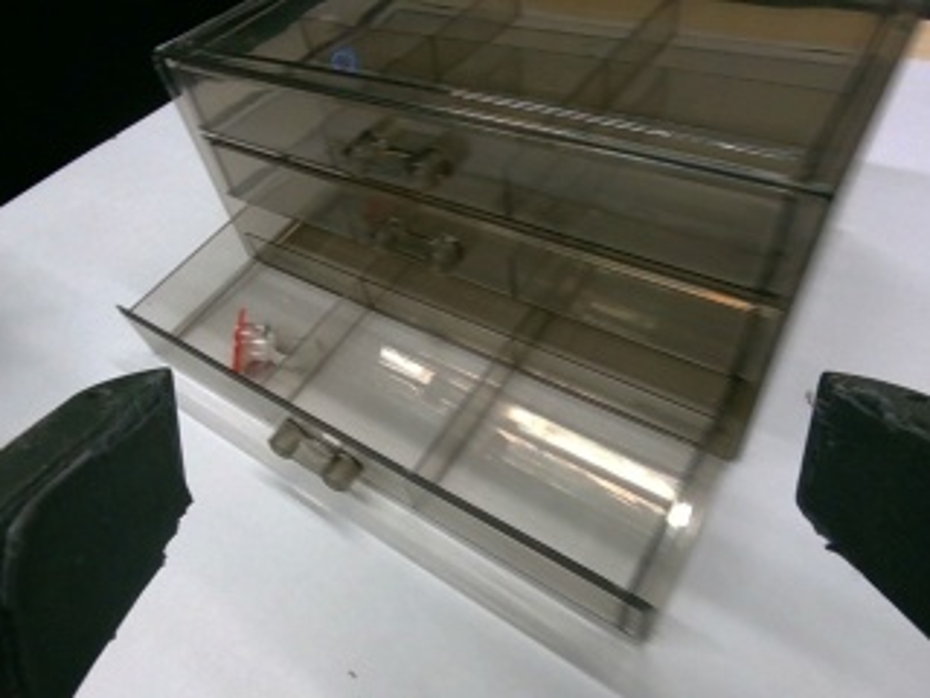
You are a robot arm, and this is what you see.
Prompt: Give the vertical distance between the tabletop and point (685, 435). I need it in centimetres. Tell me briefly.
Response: Its height is 0.0 cm.

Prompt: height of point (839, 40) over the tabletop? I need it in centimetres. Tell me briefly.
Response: It's 7.5 cm up.

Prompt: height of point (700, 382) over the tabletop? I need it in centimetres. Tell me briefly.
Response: It's 3.2 cm up.

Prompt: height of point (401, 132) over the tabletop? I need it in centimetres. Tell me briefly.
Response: It's 9.3 cm up.

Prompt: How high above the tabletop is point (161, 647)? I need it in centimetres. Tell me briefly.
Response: It's 0.0 cm up.

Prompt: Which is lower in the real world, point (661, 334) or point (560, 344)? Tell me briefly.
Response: It's point (560, 344).

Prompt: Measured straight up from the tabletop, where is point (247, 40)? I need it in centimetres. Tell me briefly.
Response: Its height is 9.4 cm.

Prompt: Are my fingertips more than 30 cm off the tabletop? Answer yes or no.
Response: No

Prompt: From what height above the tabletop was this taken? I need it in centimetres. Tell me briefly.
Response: It's 19.1 cm up.

